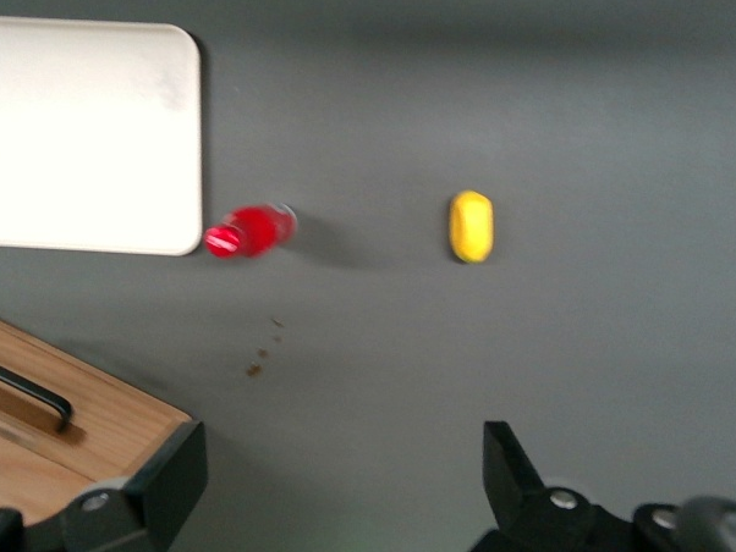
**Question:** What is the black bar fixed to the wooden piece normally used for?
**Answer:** It is a handle, normally used for pulling something open or gripping it.

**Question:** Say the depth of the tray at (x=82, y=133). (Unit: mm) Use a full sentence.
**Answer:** From the lens, the tray at (x=82, y=133) is about 566 millimetres away.

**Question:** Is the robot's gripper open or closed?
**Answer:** The gripper is open, with its two black fingers spread wide apart.

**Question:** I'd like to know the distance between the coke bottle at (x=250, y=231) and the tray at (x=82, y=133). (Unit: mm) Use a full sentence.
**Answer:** The vector from the coke bottle at (x=250, y=231) to the tray at (x=82, y=133) has a length of 303 millimetres.

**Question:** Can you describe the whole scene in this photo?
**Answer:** A plain grey surface is seen from above, with a white rectangular tray-like object at the upper left, a small red bottle-shaped object beside it and a yellow rounded object further right. A wooden piece with a black handle is at the lower left, and a few brown specks lie on the surface. Black gripper parts reach in from the bottom corners.

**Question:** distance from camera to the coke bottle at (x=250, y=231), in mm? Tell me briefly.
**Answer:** The depth of the coke bottle at (x=250, y=231) is 433 millimetres.

